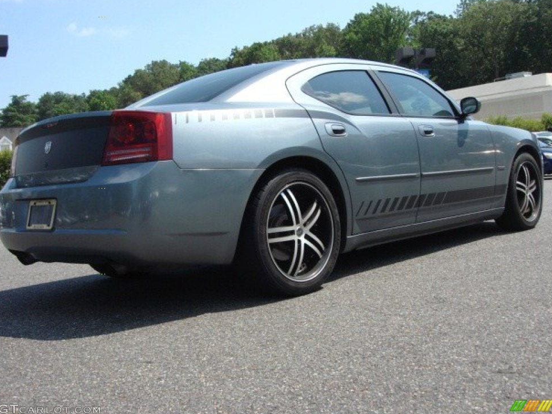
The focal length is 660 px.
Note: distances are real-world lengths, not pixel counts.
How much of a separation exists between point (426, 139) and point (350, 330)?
2282 mm

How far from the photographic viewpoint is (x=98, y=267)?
4404mm

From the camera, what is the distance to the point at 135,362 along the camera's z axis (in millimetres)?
2809

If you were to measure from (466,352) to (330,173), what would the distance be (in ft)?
5.81

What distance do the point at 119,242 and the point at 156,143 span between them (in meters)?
0.55

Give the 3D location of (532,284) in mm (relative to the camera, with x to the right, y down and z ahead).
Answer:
(1527, 459, 3926)

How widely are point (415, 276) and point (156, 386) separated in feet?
7.46

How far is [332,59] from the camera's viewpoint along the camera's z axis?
15.5 ft

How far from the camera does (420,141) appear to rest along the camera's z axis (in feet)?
16.0

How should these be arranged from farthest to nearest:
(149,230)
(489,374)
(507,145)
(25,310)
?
(507,145) > (25,310) > (149,230) > (489,374)

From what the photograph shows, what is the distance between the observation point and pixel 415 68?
63.2 ft

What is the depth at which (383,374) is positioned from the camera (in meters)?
2.49

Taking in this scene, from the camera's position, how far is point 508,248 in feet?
17.2

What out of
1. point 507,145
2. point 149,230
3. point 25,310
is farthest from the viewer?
point 507,145

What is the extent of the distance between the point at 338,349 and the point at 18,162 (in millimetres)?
2489

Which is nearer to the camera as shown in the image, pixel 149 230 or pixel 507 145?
pixel 149 230

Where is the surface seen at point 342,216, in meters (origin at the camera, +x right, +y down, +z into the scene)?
(0.43, 0.06, 4.31)

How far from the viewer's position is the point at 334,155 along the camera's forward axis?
164 inches

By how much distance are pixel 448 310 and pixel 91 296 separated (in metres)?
2.32

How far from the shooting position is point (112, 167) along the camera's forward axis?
3493mm

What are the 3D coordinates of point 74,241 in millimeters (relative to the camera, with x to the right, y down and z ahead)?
(-1078, 183, 3529)

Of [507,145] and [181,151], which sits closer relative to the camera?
[181,151]
